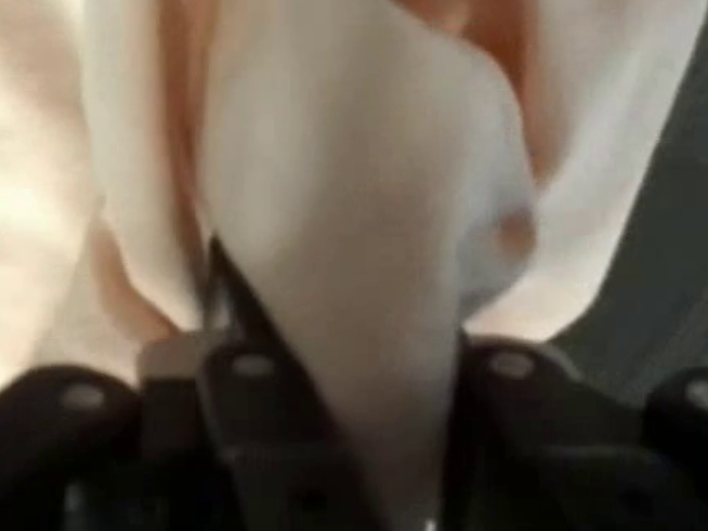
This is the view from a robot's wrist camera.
I want the one farther from the camera, the spot at pixel 536,416 or the spot at pixel 225,283.

The spot at pixel 225,283 is more distant.

Not the pixel distance, the real one: how far is the spot at pixel 186,293 from the spot at pixel 239,480?

6.4 centimeters or so.

The spot at pixel 427,239 — depth?

About 14.5 centimeters.

Now find how far the spot at pixel 657,212 is from the spot at pixel 225,283.

It comes to 166.7 centimeters.

Along the viewing direction, how far away is the spot at pixel 153,505?

I'd estimate 12.2 centimeters.

Is the spot at pixel 186,293 nearer to the point the photo was taken from than the spot at pixel 239,480?

No

Work out how far the spot at pixel 657,212 is from the camera's viewpoint.

About 176.3 centimeters.

